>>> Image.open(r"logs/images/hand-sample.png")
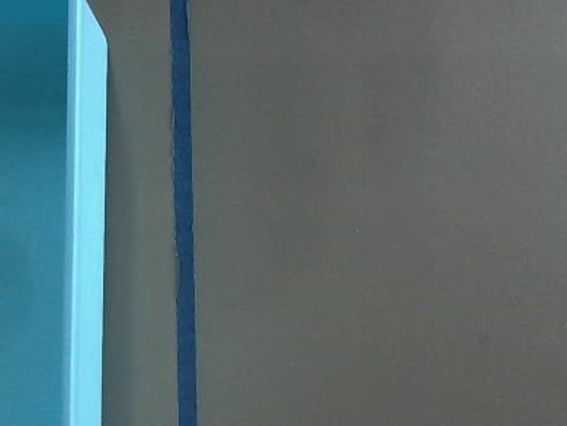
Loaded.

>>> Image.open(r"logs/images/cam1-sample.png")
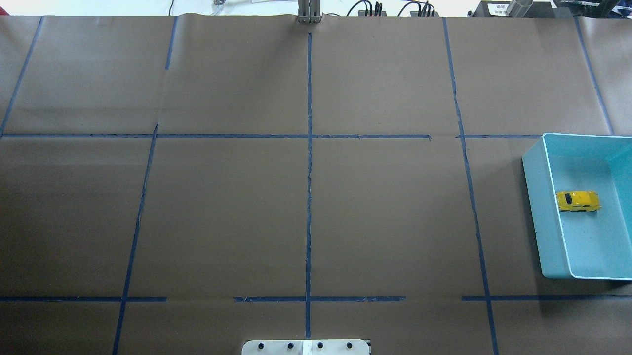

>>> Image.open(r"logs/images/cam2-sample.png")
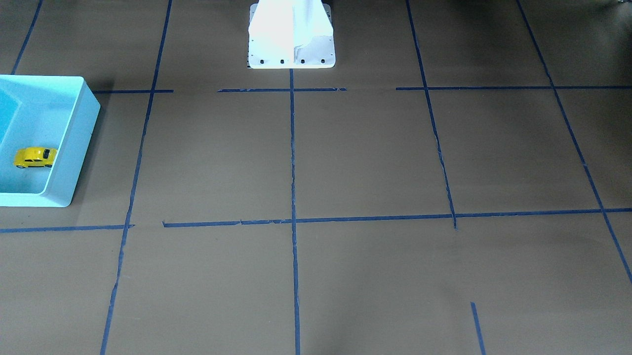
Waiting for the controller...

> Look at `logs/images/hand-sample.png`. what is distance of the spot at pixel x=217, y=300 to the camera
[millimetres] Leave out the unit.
364
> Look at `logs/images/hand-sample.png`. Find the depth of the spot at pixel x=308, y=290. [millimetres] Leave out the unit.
367
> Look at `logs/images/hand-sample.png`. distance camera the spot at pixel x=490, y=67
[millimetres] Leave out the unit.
363
